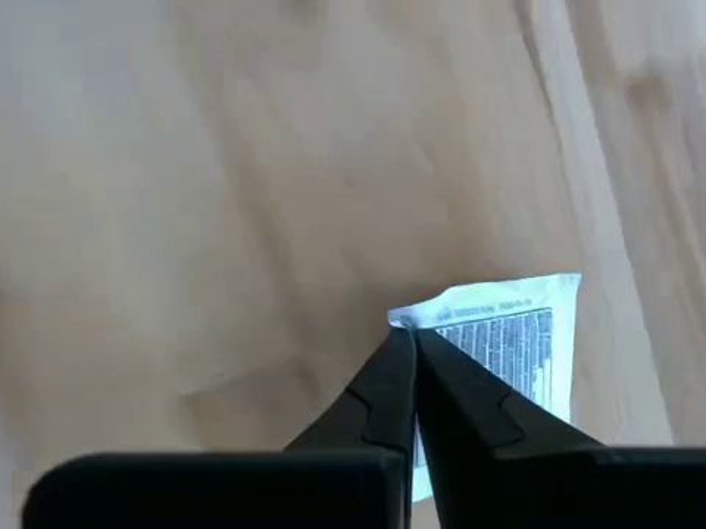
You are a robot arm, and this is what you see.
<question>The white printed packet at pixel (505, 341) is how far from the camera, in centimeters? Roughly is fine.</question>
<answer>12 cm</answer>
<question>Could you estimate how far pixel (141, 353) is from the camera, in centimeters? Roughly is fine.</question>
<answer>13 cm</answer>
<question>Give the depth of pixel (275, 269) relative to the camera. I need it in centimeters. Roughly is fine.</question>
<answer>13 cm</answer>
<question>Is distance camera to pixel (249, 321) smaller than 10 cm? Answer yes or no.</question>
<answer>no</answer>
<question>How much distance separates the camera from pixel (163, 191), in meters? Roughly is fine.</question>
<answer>0.13 m</answer>
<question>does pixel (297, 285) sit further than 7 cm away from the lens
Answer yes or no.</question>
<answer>yes</answer>
